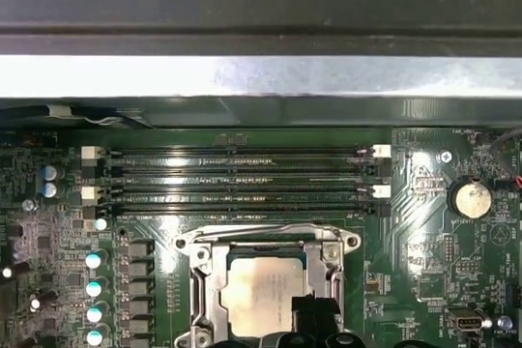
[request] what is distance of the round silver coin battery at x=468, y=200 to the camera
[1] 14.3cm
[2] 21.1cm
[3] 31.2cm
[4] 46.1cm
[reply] [2]
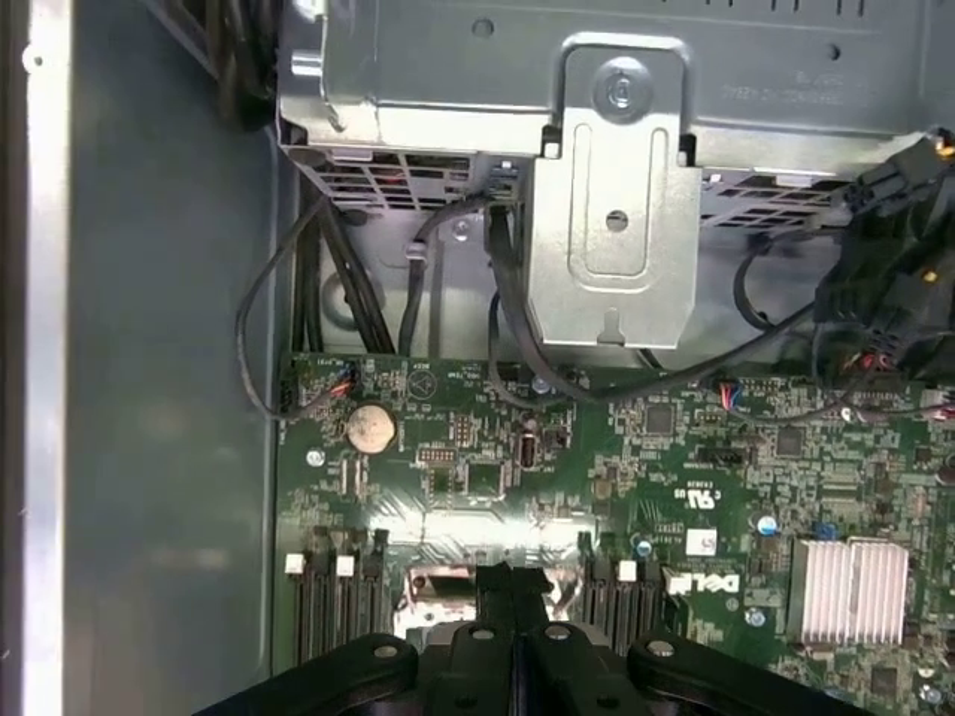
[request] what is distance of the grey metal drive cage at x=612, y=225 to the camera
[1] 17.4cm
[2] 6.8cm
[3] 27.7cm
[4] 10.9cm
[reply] [1]
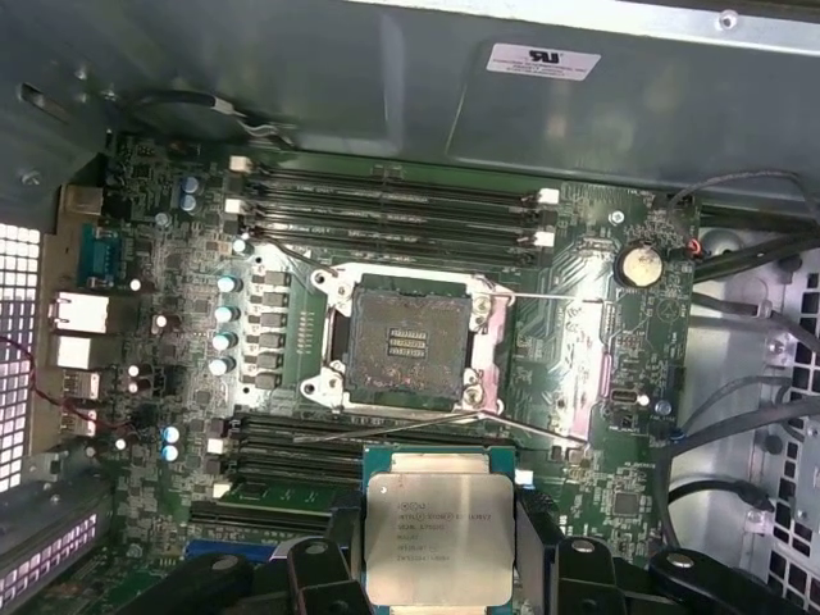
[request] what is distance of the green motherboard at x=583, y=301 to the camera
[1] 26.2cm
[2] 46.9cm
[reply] [1]
